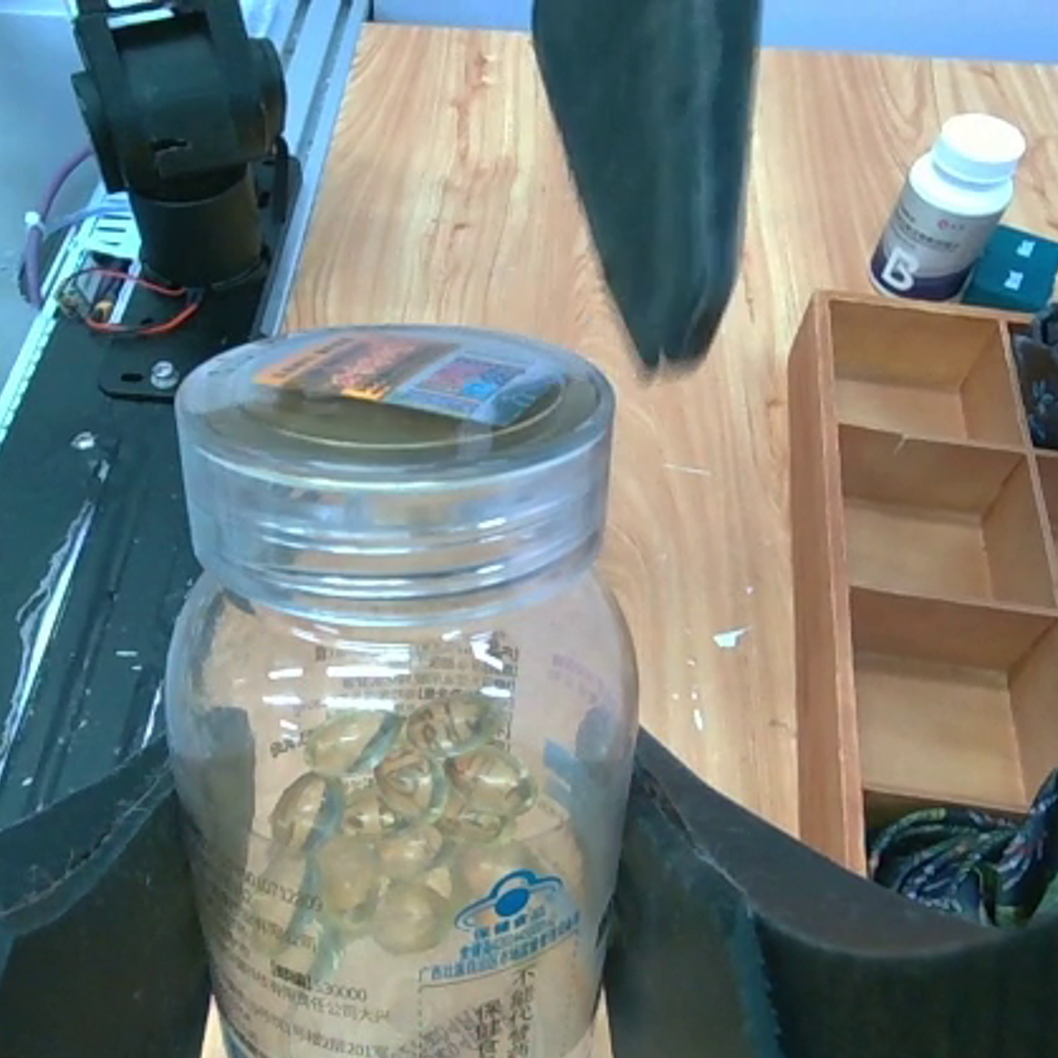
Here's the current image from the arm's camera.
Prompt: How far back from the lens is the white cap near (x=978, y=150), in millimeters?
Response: 468

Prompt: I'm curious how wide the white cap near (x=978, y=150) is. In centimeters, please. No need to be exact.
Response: 4

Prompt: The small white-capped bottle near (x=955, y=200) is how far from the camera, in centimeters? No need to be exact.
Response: 48

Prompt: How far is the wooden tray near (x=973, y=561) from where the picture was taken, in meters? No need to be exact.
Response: 0.44

